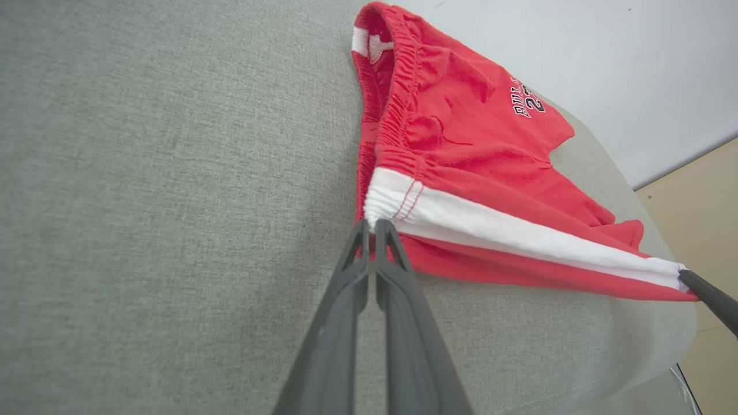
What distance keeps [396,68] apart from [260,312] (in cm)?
14.5

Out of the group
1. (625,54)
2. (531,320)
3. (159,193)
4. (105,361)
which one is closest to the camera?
(105,361)

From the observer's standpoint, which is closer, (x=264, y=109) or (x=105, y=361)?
(x=105, y=361)

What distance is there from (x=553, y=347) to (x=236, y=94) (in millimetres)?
269

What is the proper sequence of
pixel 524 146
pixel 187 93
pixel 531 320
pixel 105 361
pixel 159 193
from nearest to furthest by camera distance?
pixel 105 361, pixel 159 193, pixel 187 93, pixel 531 320, pixel 524 146

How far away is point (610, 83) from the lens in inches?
28.81

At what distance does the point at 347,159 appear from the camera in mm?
164

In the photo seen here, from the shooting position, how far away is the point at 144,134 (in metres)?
0.118

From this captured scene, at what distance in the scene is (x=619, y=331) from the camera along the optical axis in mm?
257

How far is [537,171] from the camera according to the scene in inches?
9.32

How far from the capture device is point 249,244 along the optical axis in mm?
123

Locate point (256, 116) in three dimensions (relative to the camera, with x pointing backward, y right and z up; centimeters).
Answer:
(-14.8, -5.8, 4.4)

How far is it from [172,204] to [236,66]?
0.088 metres

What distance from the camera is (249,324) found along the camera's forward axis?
0.371 feet

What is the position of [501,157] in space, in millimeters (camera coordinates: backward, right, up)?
(-216, 103, 32)

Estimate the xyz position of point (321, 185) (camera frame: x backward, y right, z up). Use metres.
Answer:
(-0.150, -0.024, 0.007)

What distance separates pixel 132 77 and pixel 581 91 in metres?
0.955

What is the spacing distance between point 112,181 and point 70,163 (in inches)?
0.62

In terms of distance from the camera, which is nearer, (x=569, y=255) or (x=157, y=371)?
(x=157, y=371)

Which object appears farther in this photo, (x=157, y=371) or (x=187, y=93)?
(x=187, y=93)

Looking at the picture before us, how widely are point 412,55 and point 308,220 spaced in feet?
0.388

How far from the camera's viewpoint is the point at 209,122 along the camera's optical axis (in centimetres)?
13.4

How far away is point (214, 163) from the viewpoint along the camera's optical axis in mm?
128
